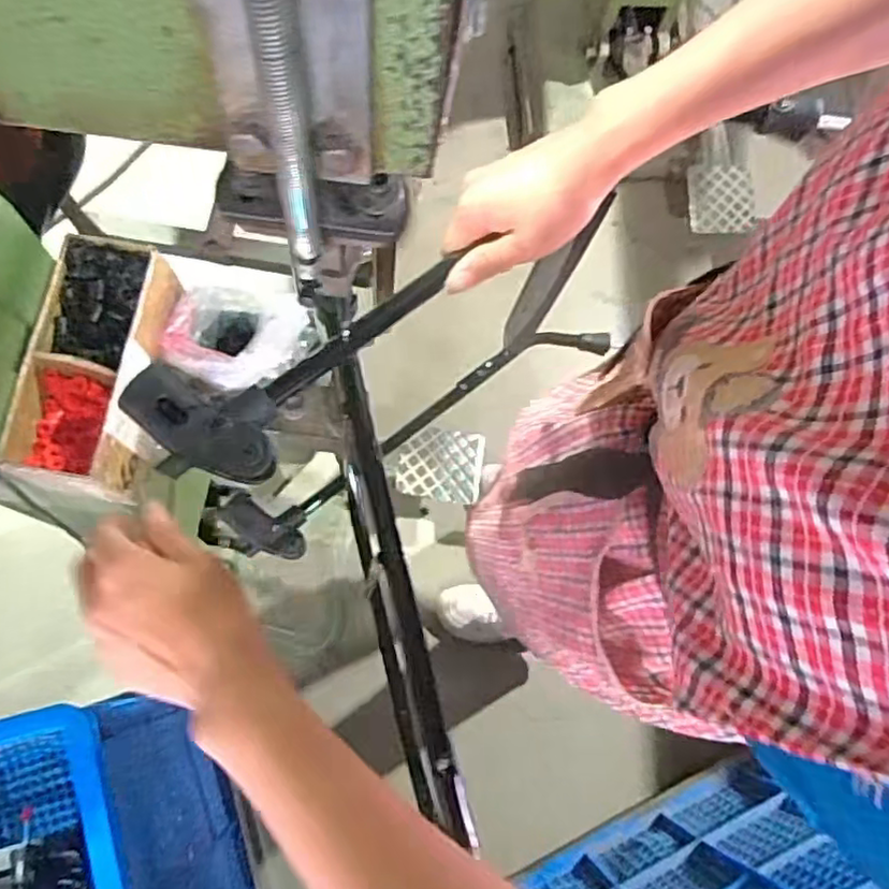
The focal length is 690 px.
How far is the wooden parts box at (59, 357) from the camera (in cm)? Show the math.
Endpoints: (130, 243), (70, 475)
Real span ≈ 19.1 cm
Apparent span = √((130 − 70)² + (475 − 243)²) = 240 px
Depth = focal length × real span / apparent span = 690 × 19.1 / 240 = 54.9 cm
